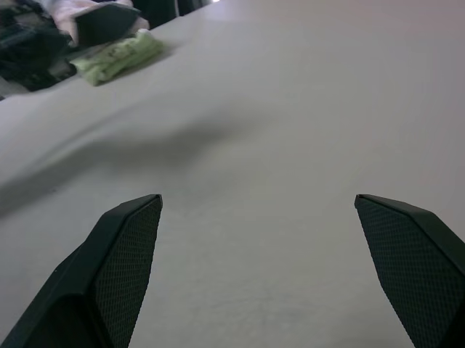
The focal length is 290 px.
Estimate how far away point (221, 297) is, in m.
0.17
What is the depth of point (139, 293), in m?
0.08
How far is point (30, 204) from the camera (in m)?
0.28
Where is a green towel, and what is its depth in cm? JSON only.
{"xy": [119, 54], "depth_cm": 47.8}
